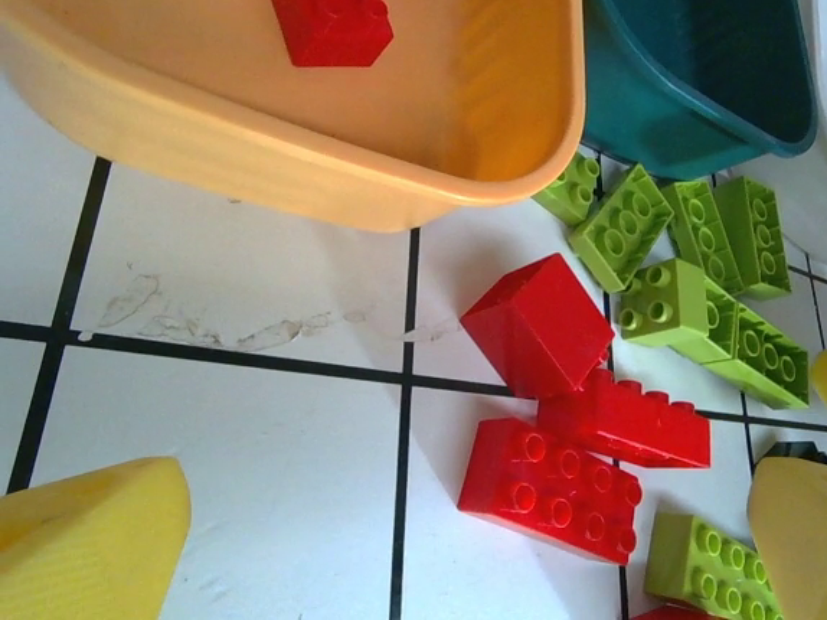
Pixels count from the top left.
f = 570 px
Query: Is 14 centimeters of forward travel enough to carry the fingertips beyond the point where they line up with the red bricks located at <553, 482>?
[a] No
[b] Yes
Result: [b]
Query: If the robot's other arm moved the red bricks located at <553, 482> into line with this gripper, toward which side of the image would it move it?
[a] right
[b] left
Result: [b]
Query: Using the orange tray located at <476, 146> as the origin, is the red bricks located at <553, 482> up or down along the image's vertical axis?
[a] up
[b] down
Result: [b]
